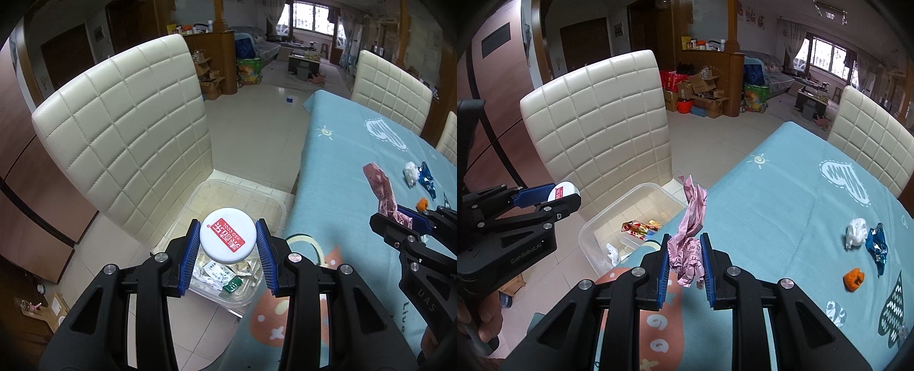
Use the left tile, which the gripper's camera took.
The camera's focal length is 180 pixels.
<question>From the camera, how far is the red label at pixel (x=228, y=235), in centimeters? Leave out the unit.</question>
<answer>11.2</answer>
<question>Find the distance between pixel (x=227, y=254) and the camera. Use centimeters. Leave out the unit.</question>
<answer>10.6</answer>
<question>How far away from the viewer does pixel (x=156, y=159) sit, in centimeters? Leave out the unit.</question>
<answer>39.6</answer>
